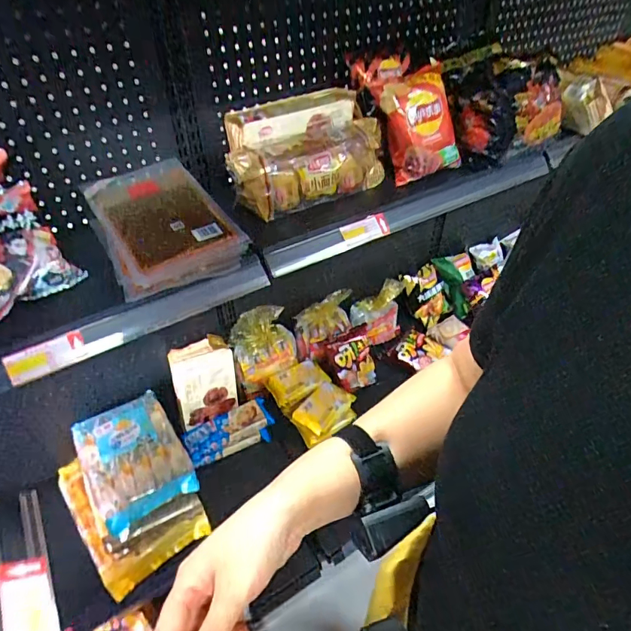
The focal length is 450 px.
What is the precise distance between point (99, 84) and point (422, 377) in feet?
2.183

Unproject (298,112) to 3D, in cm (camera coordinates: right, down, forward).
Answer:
(-3.0, -35.6, 78.2)

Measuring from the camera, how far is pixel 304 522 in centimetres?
36.9

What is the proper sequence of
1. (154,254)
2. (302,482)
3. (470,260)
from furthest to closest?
(470,260) → (154,254) → (302,482)

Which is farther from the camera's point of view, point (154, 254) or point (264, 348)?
point (264, 348)

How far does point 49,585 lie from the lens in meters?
0.405

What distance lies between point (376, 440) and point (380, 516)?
2.43 inches

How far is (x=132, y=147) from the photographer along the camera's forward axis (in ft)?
2.516

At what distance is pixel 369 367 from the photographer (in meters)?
1.178

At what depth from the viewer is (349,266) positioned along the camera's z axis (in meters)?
1.130

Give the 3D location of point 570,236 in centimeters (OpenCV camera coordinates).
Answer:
(25.2, -7.8, 44.0)

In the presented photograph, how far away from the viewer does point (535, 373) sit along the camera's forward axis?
1.498ft

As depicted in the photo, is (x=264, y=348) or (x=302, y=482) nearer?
(x=302, y=482)

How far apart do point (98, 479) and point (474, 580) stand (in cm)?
77.1

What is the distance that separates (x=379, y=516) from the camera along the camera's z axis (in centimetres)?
37.6

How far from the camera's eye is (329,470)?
0.384 metres

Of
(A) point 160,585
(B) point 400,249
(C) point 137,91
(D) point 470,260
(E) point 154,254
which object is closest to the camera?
(E) point 154,254

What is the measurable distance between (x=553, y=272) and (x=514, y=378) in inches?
4.49

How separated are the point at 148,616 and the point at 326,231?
1.062 m

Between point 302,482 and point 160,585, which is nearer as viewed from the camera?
point 302,482

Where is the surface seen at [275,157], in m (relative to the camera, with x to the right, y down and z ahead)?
(-0.067, -0.266, 0.752)

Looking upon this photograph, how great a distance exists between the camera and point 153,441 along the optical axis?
957mm

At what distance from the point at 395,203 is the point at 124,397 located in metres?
0.769
